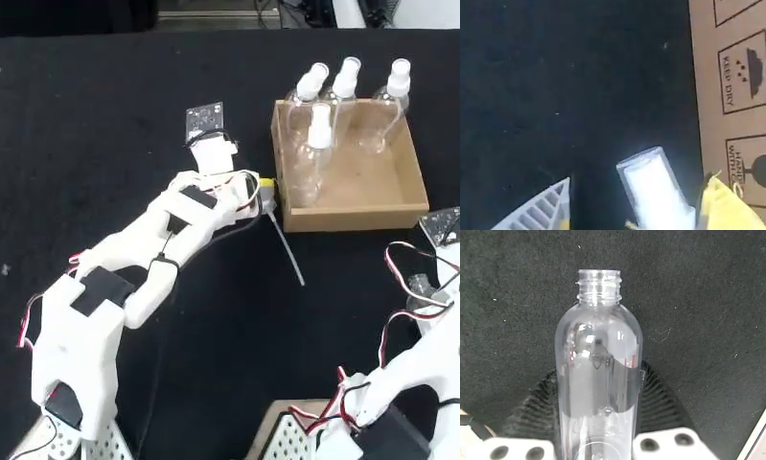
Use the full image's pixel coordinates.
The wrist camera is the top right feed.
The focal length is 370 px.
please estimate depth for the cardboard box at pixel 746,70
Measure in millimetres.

145mm.

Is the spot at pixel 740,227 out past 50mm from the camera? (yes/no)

Yes.

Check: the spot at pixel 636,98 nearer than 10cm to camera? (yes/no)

No.

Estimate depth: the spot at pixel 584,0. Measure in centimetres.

16.6cm.

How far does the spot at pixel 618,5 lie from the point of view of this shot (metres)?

0.171m.

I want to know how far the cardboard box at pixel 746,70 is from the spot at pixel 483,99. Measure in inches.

4.1in.

